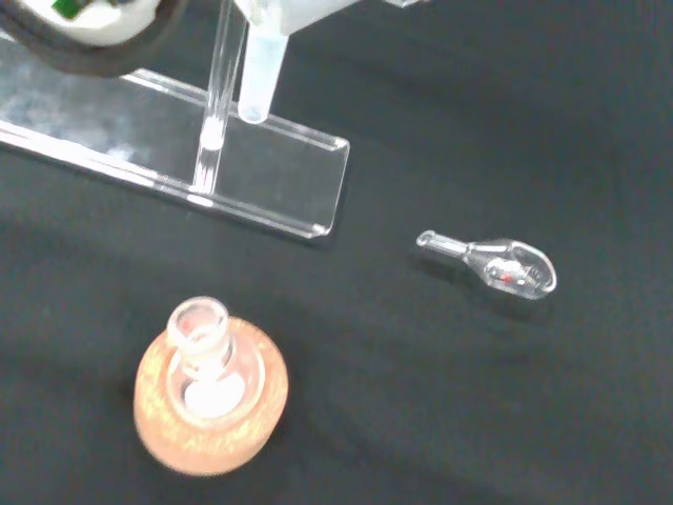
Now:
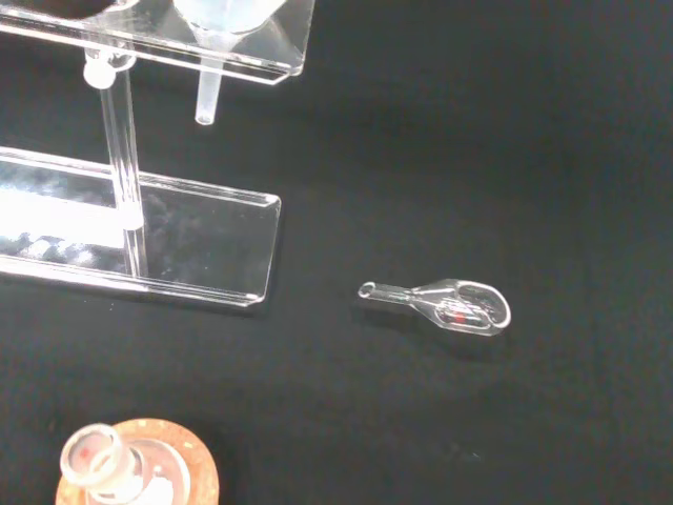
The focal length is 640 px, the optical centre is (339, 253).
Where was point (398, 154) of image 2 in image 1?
[459, 122]
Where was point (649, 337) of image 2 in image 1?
out of view
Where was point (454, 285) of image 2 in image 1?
[509, 245]
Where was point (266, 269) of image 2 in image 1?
[333, 206]
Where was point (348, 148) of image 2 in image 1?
[414, 109]
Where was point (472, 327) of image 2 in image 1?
[518, 289]
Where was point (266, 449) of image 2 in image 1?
[323, 367]
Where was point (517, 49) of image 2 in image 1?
[577, 45]
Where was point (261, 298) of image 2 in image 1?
[327, 231]
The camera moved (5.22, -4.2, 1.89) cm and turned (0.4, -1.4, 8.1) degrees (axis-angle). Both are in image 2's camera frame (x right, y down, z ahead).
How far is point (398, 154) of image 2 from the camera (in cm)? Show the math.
Match in image 1: (459, 122)
Lens distortion: small
Without the rotation = (459, 122) rotated by (-0.4, 1.4, -8.1) degrees = (456, 109)
Shift in x = 456 - 398 = 58 px
Pixels from centre = 456 - 339 = 117 px
Depth = (focal length * move right - pixels from centre * move ahead) / shift = (640 * 5.22 - 117 * 1.89) / 58 = (3340.8 - 221.13) / 58 = 3119.67 / 58 = 53.8 cm
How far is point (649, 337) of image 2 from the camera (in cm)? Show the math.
Match in image 1: out of view, so can't triangulate
Depth by eye: about 48.1 cm
